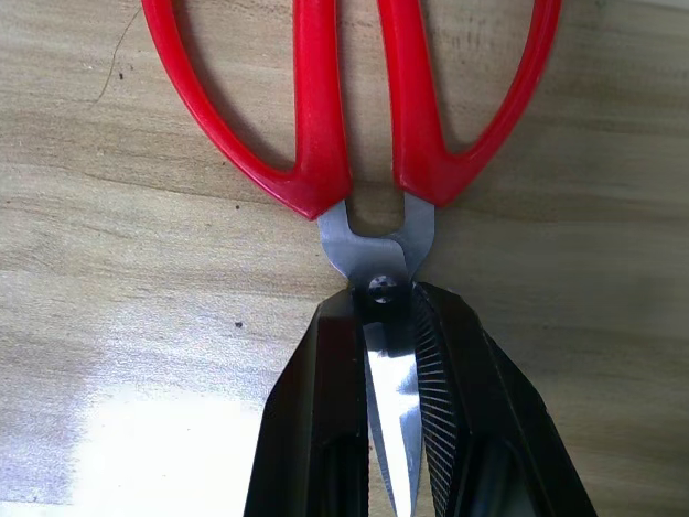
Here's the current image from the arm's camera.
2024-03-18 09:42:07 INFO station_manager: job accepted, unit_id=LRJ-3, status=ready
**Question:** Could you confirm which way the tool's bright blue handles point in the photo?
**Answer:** The handles are red rather than blue, and they point toward the top of the photo.

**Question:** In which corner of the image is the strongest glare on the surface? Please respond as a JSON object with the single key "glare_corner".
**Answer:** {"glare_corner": "lower left"}

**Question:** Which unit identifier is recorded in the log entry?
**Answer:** The recorded unit identifier is LRJ-3.

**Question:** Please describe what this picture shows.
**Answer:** The picture shows a pair of red-handled scissors on a surface with a wood-grain appearance, with black gripper jaws on either side of the blades.

**Question:** Is pixel (76, 207) located more distant from the camera compared to pixel (512, 418)? Return JSON.
**Answer:** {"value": true}

**Question:** What's the depth of the red-handled scissors at (313, 128) in this frame in inches? Return JSON.
**Answer:** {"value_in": 3.9}

